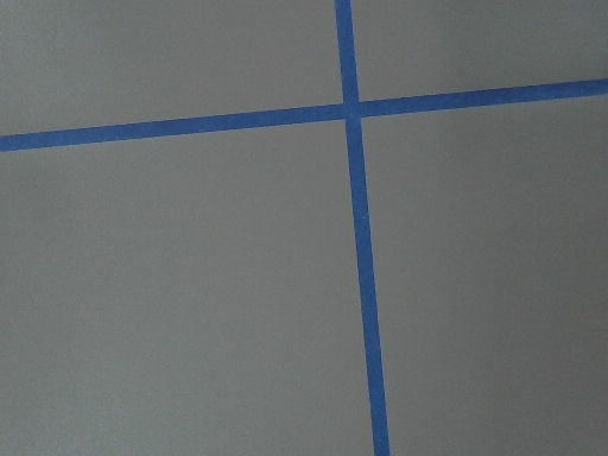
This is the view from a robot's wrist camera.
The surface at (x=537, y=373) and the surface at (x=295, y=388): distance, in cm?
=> 15.3 centimeters
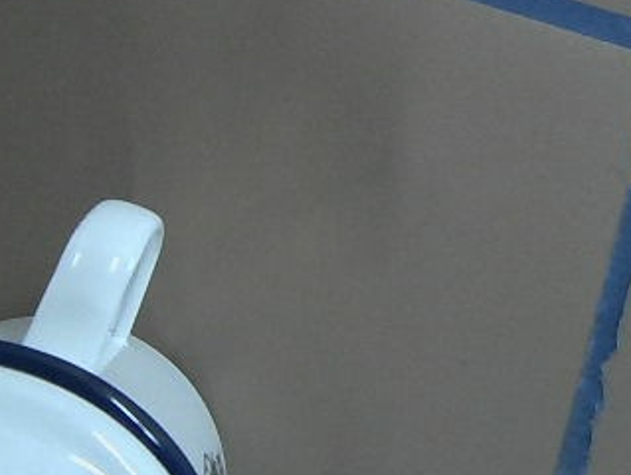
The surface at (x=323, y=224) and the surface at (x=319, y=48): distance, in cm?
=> 5.2 centimeters
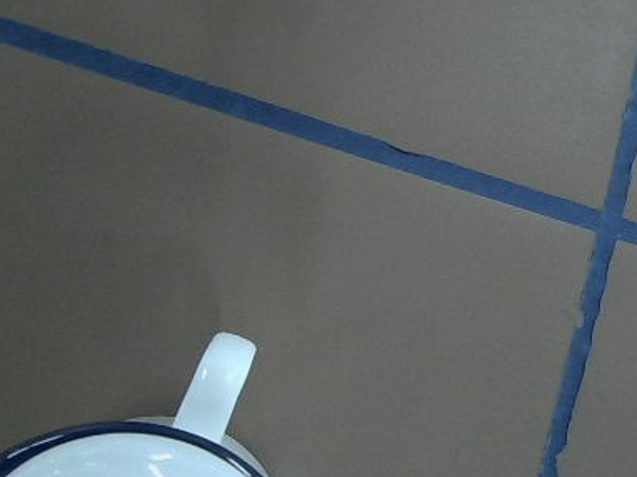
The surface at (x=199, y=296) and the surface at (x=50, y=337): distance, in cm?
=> 5.7 centimeters
